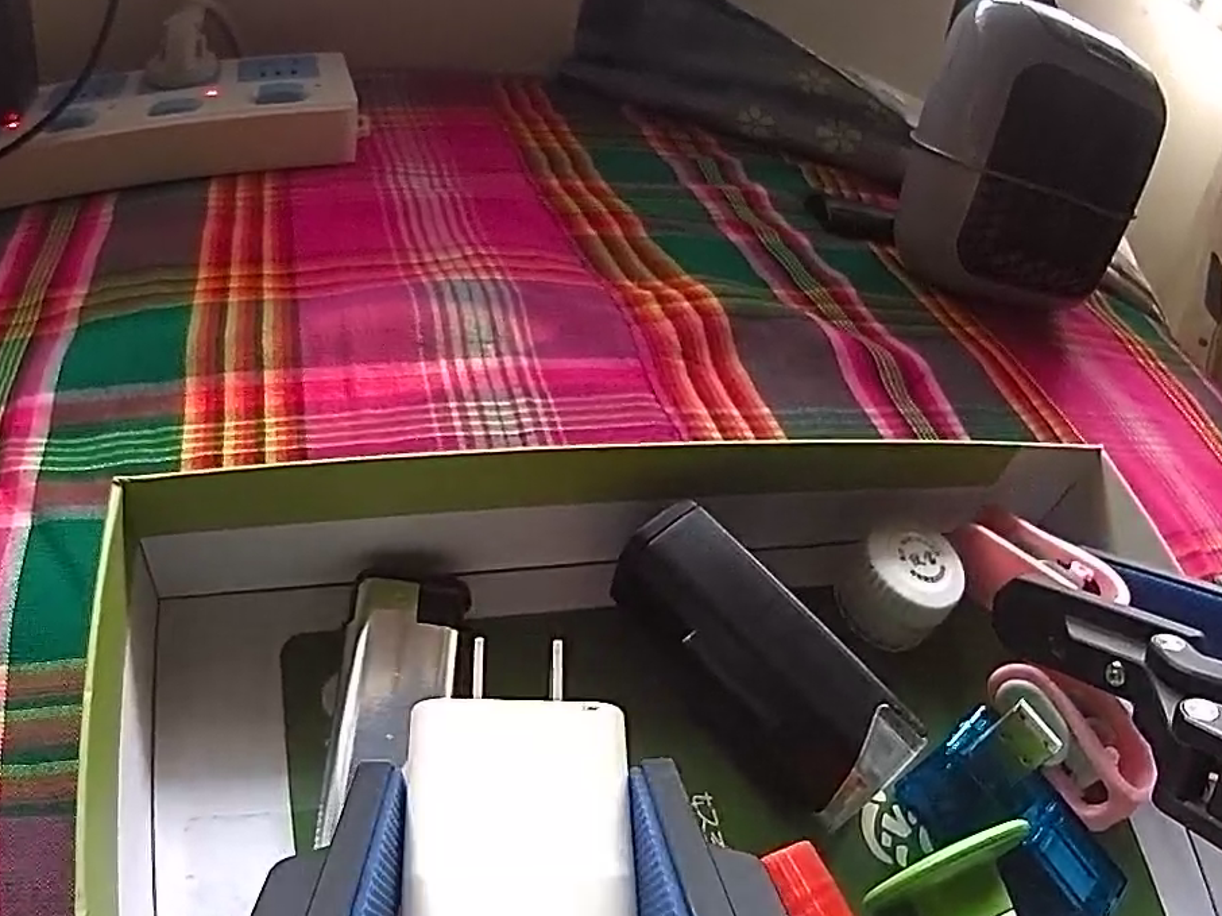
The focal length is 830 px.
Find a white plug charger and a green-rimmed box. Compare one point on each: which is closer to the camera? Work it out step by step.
White plug charger: at (514, 788), depth ≈ 11.1 cm
Green-rimmed box: at (223, 594), depth ≈ 16.0 cm
Depths: 11.1 < 16.0
Closer: white plug charger
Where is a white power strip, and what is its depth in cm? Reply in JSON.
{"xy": [275, 112], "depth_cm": 26.5}
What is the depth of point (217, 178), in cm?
27.4
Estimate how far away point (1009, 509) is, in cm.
19.7
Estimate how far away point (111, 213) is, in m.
0.255
